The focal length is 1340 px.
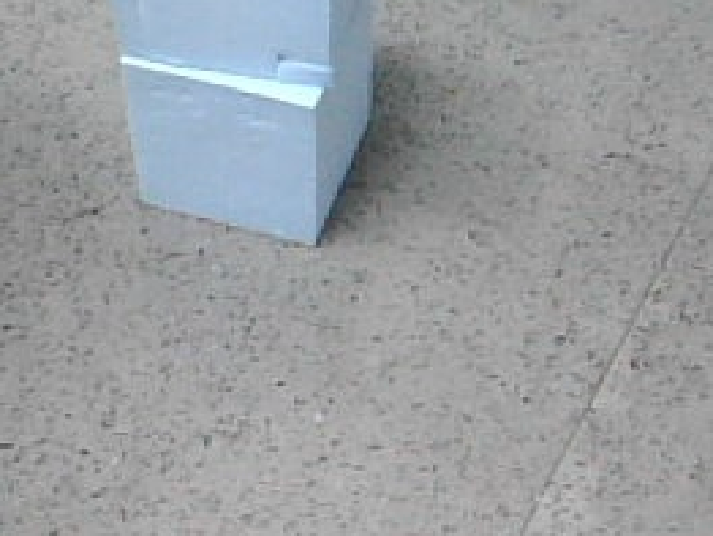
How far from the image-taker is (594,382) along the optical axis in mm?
389

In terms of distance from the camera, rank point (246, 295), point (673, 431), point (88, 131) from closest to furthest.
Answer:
point (673, 431) → point (246, 295) → point (88, 131)

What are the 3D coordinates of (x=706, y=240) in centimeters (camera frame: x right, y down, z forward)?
(10.9, -0.8, 42.3)

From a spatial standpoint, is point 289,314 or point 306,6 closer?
point 306,6

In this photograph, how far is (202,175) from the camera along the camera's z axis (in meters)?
0.407

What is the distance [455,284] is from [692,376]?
7.5cm

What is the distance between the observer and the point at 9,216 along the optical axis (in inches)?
16.62

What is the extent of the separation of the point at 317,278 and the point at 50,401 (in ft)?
0.290

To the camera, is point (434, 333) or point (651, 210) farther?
point (651, 210)

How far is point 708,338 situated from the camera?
0.399 meters

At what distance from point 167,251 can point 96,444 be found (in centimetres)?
7.2

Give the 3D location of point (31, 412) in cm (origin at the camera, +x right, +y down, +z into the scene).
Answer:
(-9.2, 4.1, 37.7)

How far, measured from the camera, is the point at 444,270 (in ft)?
1.355

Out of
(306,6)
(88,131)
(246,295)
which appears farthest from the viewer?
(88,131)

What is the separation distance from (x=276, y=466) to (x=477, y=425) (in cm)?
5.8

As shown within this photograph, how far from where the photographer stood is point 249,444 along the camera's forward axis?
37.2 centimetres

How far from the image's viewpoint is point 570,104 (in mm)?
459

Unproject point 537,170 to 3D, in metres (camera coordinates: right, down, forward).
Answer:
(0.059, -0.032, 0.440)

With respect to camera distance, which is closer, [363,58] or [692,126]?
[363,58]

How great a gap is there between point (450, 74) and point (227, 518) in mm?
185

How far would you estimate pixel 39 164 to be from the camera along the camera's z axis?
0.436m

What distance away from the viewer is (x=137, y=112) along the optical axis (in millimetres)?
395

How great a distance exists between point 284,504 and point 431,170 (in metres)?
0.132
